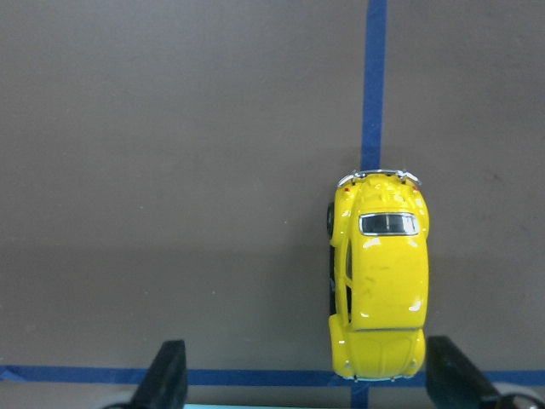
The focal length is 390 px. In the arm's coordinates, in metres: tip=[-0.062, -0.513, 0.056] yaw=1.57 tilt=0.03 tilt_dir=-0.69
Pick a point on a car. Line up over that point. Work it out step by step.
Car: pixel (377, 215)
Where the gripper would land: (298, 298)
Error right in the image ≈ 0.036 m
Error up in the image ≈ 0.050 m
Image right, in the arm's axes = (cos(yaw), sin(yaw)) = (cos(1.57), sin(1.57)) = (0.001, 1.000)
Image up, in the arm's axes = (-sin(yaw), cos(yaw)) = (-1.000, 0.001)
Move = error right · image right + error up · image up = 0.036 · (0.001, 1.000) + 0.050 · (-1.000, 0.001) = (-0.050, 0.036) m
Target = tip + move = (-0.062, -0.513) + (-0.050, 0.036) = (-0.112, -0.477) m
Distance to move = √((-0.050)² + 0.036²) = 0.062 m
Already lined up (within 0.02 m)? 0.062 ≥ 0.02, so no
